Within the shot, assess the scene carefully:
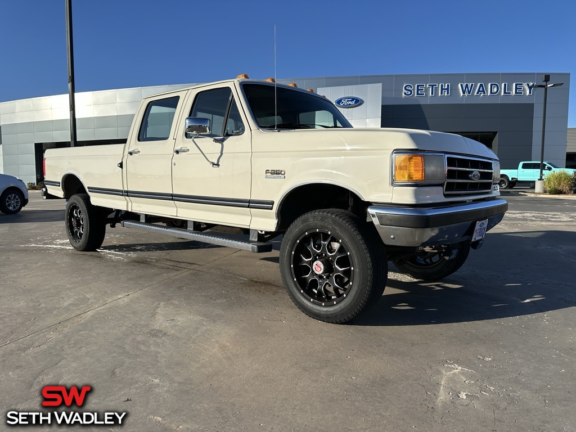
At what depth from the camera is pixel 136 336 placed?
296 centimetres

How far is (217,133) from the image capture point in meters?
4.14

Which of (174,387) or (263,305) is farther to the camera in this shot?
(263,305)

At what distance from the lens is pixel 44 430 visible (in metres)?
1.94

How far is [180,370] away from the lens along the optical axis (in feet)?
8.07

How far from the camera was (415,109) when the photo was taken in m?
28.8

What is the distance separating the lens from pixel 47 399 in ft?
7.11

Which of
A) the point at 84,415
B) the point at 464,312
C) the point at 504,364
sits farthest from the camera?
the point at 464,312

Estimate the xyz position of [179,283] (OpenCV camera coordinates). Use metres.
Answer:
(-1.16, 0.72, 4.29)

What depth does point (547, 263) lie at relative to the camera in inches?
208

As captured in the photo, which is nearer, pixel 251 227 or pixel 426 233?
pixel 426 233

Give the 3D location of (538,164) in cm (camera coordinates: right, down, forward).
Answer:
(1661, -341, 2673)

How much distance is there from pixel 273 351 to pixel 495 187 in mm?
2842

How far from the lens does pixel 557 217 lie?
10211 millimetres

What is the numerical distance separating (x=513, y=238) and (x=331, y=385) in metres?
6.14

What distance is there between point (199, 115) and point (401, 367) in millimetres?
3360

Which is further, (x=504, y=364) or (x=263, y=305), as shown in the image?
(x=263, y=305)

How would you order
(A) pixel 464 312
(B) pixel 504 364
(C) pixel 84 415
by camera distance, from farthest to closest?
(A) pixel 464 312
(B) pixel 504 364
(C) pixel 84 415

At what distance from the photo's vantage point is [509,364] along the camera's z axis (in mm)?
2566

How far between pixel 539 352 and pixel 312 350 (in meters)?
1.54

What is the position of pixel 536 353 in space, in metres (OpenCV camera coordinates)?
(1.69, 0.93, 2.73)

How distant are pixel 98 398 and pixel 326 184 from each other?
214 cm

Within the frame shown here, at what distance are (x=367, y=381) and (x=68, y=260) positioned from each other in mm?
4591
